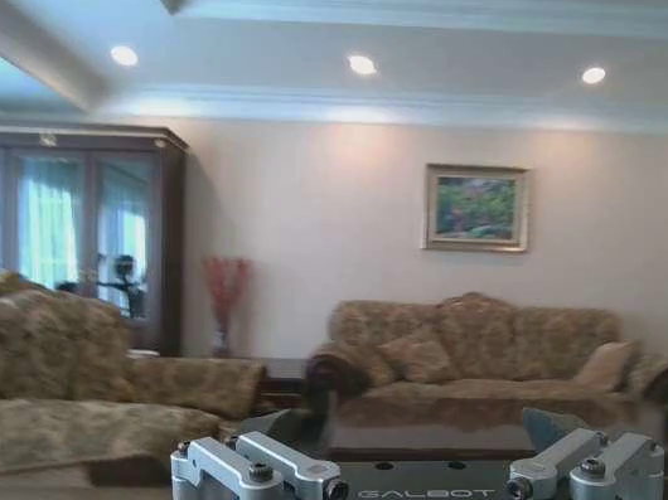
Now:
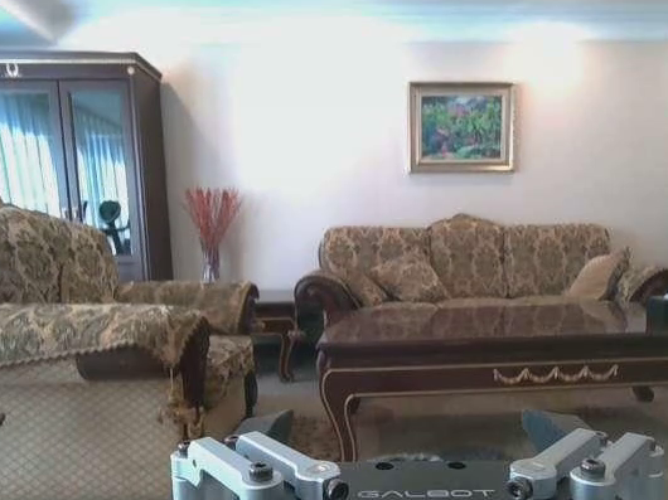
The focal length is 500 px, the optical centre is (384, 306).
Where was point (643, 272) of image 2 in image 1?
[655, 366]
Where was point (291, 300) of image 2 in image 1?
[300, 377]
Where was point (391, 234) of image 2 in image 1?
[402, 311]
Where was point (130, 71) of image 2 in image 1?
[160, 144]
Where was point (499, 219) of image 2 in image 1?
[510, 300]
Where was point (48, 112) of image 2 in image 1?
[77, 179]
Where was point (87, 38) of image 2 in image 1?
[121, 108]
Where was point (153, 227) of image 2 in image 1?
[167, 291]
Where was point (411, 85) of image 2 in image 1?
[428, 166]
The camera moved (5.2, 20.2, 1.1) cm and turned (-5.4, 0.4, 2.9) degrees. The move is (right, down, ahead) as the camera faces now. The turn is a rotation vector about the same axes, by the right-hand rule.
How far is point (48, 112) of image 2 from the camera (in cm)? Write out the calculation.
In image 1: (77, 179)
Lens distortion: small
With the camera's turn undone = (77, 179) rotated by (5.4, -0.4, -2.9) degrees = (56, 143)
Parallax in y = 143 − 112 = 31 px
Pixels from centre = 143 − 306 = -163 px
Depth = (focal length × move down − pixels from centre × move ahead) / parallax = (500 × 20.2 − (-163) × 1.1) / 31 = (10100 − (-179.3)) / 31 = 10279.3 / 31 = 331.6 cm
